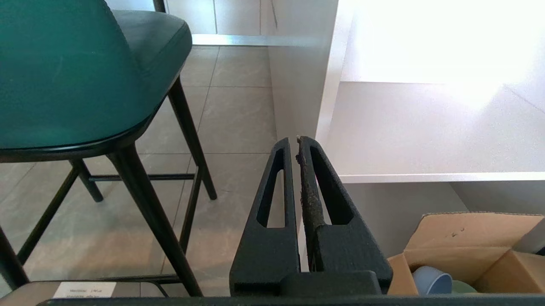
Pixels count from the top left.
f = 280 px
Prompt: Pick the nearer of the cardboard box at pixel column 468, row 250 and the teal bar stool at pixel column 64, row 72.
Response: The teal bar stool.

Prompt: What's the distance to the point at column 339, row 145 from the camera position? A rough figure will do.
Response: 488 millimeters.

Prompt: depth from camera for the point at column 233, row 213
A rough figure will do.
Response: 928 millimeters.

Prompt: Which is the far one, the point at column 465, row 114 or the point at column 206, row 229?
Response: The point at column 206, row 229.

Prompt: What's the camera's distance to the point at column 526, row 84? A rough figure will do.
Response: 649 millimeters.

